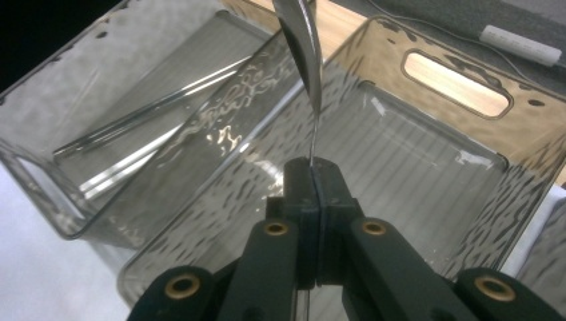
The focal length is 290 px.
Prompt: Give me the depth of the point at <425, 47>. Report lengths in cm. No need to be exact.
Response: 22 cm

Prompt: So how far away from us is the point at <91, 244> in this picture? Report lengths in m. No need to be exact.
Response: 0.25 m

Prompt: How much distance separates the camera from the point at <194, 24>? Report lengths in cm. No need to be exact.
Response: 34 cm

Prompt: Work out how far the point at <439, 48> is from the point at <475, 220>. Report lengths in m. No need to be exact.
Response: 0.13 m

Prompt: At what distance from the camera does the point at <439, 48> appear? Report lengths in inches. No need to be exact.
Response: 8 in

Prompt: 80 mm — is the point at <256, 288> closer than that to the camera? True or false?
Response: true

